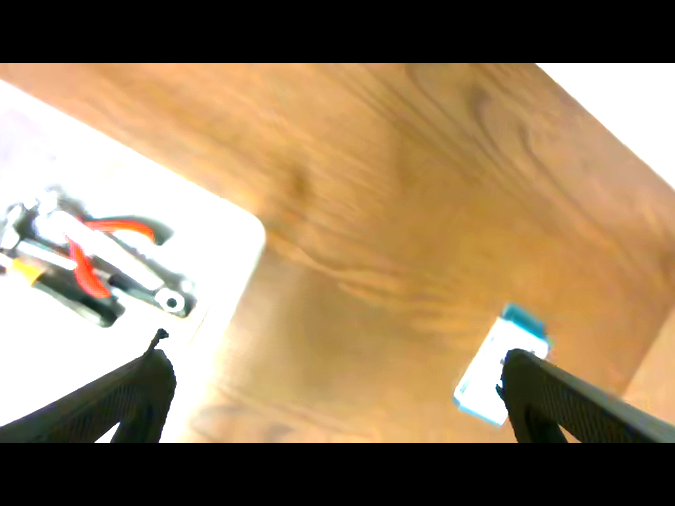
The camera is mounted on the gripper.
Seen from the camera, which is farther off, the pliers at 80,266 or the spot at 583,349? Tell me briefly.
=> It's the spot at 583,349.
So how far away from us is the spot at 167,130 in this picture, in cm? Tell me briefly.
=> Approximately 33.7 centimeters.
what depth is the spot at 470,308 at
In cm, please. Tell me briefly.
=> 44.3 centimeters.
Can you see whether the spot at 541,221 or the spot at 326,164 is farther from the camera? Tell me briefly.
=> The spot at 541,221.
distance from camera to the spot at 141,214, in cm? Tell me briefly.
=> 34.3 centimeters, roughly.
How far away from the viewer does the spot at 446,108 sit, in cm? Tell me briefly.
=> It's roughly 39.7 centimeters from the lens.
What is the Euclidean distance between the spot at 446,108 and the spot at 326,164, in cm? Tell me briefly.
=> About 15.8 centimeters apart.
